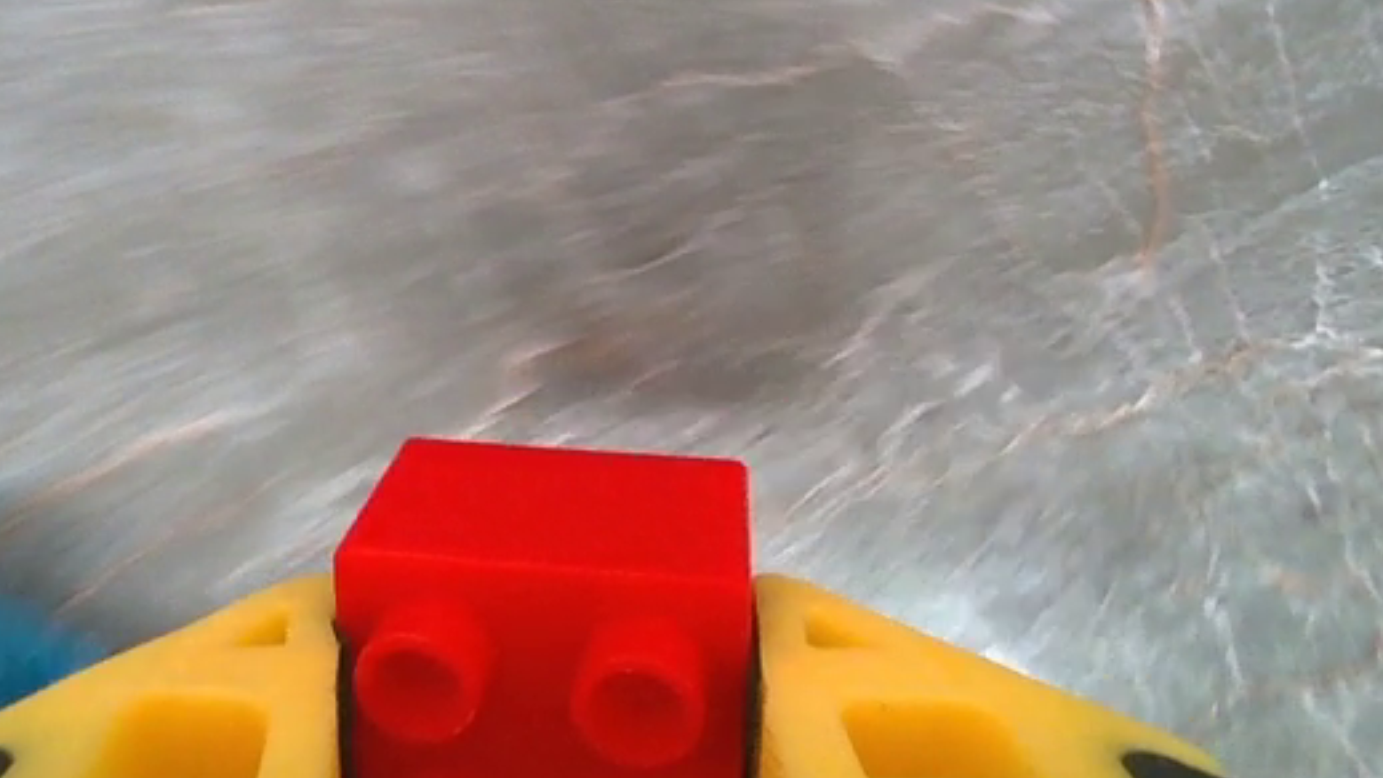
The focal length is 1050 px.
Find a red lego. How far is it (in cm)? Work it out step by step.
Position in the image: (544, 600)
Edge pixels: (353, 666), (750, 666)
Size in the image = 750 − 353 = 397 px
Physical size ≈ 2.9 cm
Distance from the camera = focal length × physical size / size in the image = 1050 × 2.9 / 397 = 7.7 cm
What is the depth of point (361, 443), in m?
0.140
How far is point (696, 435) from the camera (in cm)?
13.3
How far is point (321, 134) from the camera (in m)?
0.136
